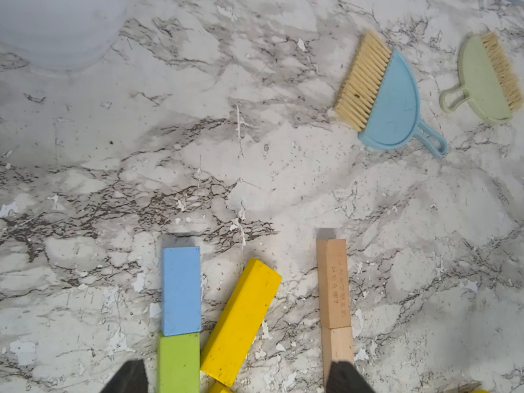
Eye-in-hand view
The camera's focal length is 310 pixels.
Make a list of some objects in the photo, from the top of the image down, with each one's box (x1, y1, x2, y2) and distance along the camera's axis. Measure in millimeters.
- blue brush: [335, 30, 448, 158]; 349 mm
- light green brush: [440, 32, 524, 124]; 424 mm
- wooden block: [316, 239, 351, 328]; 290 mm
- blue block: [162, 247, 201, 336]; 236 mm
- yellow block: [201, 259, 282, 386]; 244 mm

